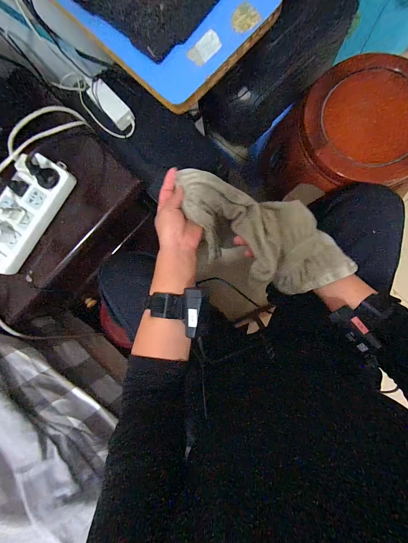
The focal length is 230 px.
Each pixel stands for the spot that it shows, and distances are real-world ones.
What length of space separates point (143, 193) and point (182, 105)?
0.34 meters

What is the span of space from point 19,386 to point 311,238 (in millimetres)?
557

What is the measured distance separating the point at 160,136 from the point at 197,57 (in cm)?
32.4

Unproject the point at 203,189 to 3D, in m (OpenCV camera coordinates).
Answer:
(0.000, -0.127, 0.354)

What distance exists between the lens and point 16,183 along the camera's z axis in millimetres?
426

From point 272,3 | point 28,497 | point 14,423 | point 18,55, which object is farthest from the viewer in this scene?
point 18,55

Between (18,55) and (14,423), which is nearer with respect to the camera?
(14,423)

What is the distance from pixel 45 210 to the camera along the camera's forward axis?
17.43 inches

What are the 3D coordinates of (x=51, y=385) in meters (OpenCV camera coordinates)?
(-0.283, 0.211, 0.447)

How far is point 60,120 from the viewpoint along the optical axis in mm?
466

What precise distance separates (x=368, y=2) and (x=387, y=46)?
131mm

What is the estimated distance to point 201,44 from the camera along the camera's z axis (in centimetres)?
26.3

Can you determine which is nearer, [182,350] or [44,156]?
[182,350]

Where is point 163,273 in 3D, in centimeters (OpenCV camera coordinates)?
(-5.8, 0.2, 34.7)

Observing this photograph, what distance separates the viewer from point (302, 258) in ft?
1.23

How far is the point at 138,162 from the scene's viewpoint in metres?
0.56

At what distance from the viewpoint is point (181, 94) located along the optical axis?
0.27m

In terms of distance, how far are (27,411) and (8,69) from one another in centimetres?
65.1

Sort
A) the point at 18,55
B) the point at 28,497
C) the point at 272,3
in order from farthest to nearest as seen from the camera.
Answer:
1. the point at 18,55
2. the point at 28,497
3. the point at 272,3

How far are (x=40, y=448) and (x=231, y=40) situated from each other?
64.0 centimetres

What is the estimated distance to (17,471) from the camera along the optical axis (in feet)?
1.21

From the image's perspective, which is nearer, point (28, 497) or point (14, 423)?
point (28, 497)

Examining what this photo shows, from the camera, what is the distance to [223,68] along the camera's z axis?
10.49 inches
